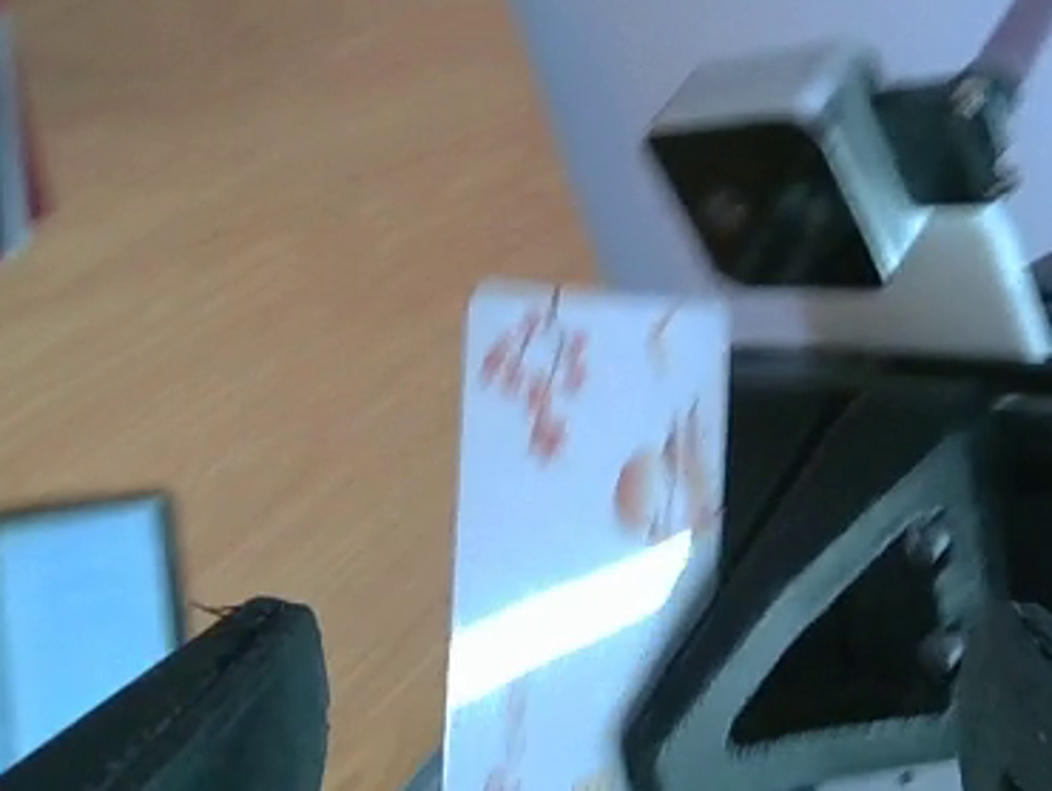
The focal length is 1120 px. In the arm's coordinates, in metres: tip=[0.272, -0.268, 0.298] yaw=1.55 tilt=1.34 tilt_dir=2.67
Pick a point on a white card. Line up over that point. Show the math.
White card: at (595, 388)
Where the gripper would land: left of the image
Gap right in the image ≈ 0.036 m
Gap up in the image ≈ 0.051 m
Image right, in the arm's axes = (cos(yaw), sin(yaw)) = (cos(1.55), sin(1.55)) = (0.021, 1.000)
Image up, in the arm's axes = (-sin(yaw), cos(yaw)) = (-1.000, 0.021)
Move = gap right × image right + gap up × image up = 0.036 × (0.021, 1.000) + 0.051 × (-1.000, 0.021) = (-0.050, 0.037) m
Target = tip + move = (0.272, -0.268) + (-0.050, 0.037) = (0.222, -0.231) m
Distance to move = √((-0.050)² + 0.037²) = 0.062 m
Lined up to begin with (within 0.02 m)? 0.062 ≥ 0.02, so no
